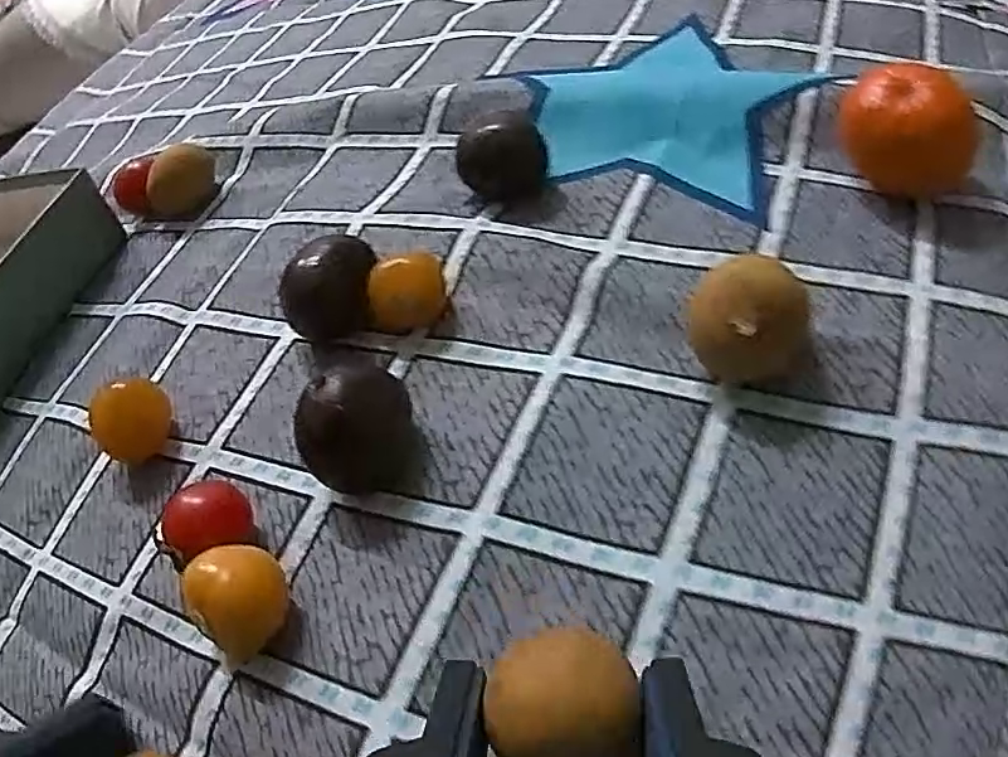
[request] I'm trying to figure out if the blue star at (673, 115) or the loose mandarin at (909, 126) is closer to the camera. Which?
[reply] That's the loose mandarin.
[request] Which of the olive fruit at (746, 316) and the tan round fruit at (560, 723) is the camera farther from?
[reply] The olive fruit sits farther back.
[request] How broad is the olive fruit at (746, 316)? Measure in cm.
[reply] Close to 2.6 centimeters.
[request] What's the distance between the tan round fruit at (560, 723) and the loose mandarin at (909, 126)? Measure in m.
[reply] About 0.163 meters apart.
